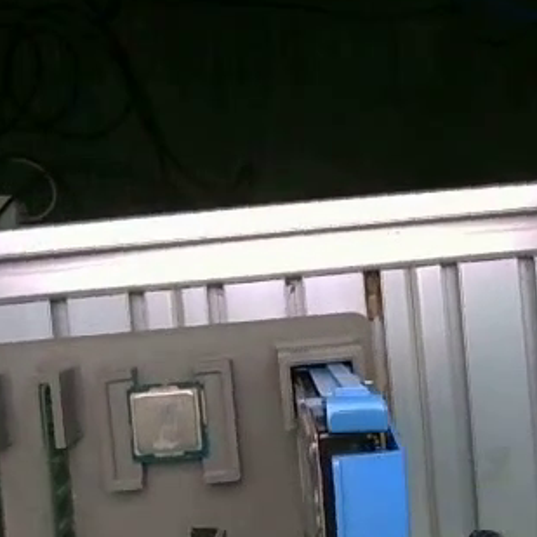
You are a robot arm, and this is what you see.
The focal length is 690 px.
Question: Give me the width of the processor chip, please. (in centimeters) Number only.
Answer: 3.4

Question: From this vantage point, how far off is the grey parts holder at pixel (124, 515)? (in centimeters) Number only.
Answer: 33.9

